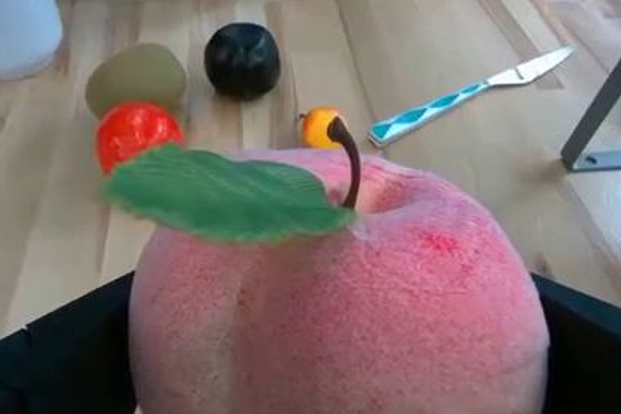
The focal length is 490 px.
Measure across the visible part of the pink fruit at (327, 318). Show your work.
Actual span ~ 6.5 cm
Edges: (129, 318), (543, 318)
Span in the image = 543 - 129 = 414 px
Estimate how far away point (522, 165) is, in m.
0.339
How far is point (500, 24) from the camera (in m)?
0.455
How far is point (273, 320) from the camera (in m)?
0.070
